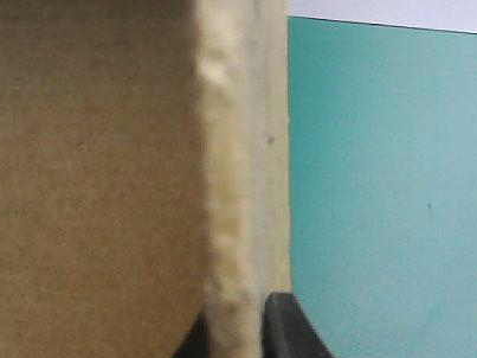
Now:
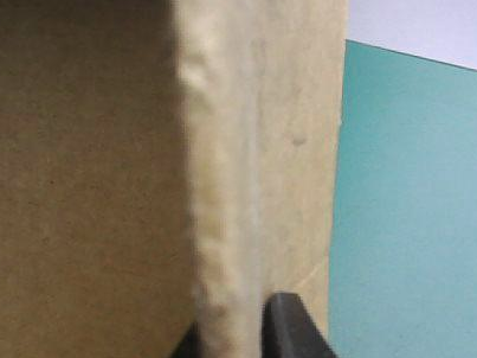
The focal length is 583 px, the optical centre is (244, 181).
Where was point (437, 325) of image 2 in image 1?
[356, 265]
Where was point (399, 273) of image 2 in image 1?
[321, 223]
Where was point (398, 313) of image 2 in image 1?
[320, 259]
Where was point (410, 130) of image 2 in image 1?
[327, 90]
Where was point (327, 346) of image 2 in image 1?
on the gripper
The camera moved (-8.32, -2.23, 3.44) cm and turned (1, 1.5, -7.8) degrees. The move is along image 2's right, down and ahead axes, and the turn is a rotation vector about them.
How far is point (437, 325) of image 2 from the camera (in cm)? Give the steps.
Same point in image 1: (356, 265)
Lens distortion: small
Without the rotation = (356, 265) rotated by (-1, -1.5, 7.8) degrees = (328, 288)
Shift in x = 328 − 437 = -109 px
Pixels from centre = 328 − 244 = 84 px
Depth = (focal length × move right − pixels from centre × move ahead) / shift = (583 × (-8.32) − 84 × 3.44) / (-109) = (-4850.56 − 288.96) / (-109) = -5139.52 / (-109) = 47.2 cm
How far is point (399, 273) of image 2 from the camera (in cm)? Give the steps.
Same point in image 1: (321, 223)
Lens distortion: small
Without the rotation = (321, 223) rotated by (-1, -1.5, 7.8) degrees = (299, 242)
Shift in x = 299 − 399 = -100 px
Pixels from centre = 299 − 244 = 55 px
Depth = (focal length × move right − pixels from centre × move ahead) / shift = (583 × (-8.32) − 55 × 3.44) / (-100) = (-4850.56 − 189.2) / (-100) = -5039.76 / (-100) = 50.4 cm
